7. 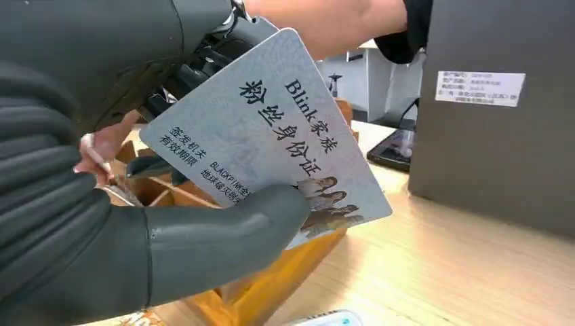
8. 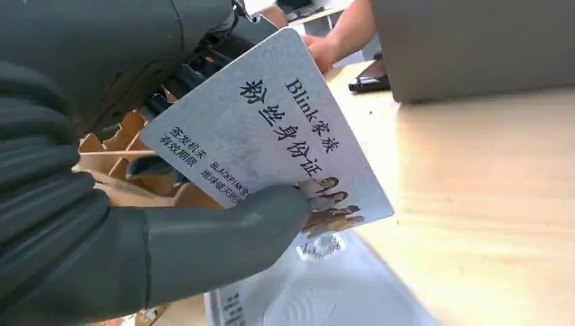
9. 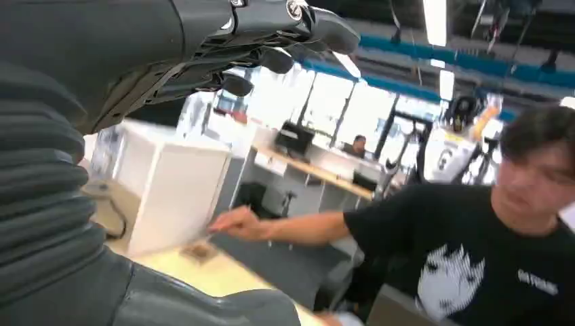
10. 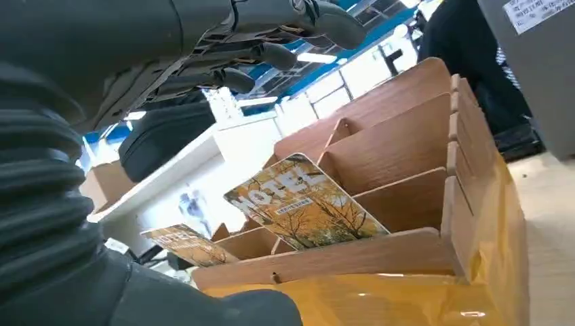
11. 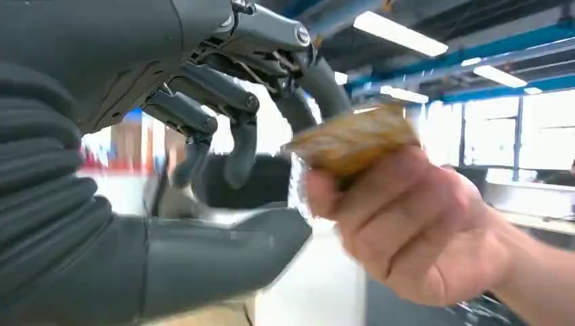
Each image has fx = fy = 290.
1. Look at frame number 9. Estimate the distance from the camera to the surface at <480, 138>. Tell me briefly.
It's roughly 2.055 metres from the lens.
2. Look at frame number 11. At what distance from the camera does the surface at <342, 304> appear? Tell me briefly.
The depth is 0.483 metres.
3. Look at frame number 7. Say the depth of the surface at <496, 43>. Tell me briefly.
The surface at <496, 43> sits about 0.260 metres away.
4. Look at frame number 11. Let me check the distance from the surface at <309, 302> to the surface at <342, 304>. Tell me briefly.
That's roughly 0.064 metres.
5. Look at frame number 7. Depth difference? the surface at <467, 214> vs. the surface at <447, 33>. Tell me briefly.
0.078 metres behind.
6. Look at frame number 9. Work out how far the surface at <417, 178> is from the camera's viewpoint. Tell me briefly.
The camera is 2.246 metres from the surface at <417, 178>.
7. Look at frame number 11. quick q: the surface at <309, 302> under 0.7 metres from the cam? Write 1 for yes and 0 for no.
1
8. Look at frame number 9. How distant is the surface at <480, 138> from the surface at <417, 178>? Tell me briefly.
My estimate is 0.515 metres.
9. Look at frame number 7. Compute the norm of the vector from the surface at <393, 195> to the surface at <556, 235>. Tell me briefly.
It comes to 0.176 metres.
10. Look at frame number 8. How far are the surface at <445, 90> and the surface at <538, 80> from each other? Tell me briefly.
roughly 0.081 metres
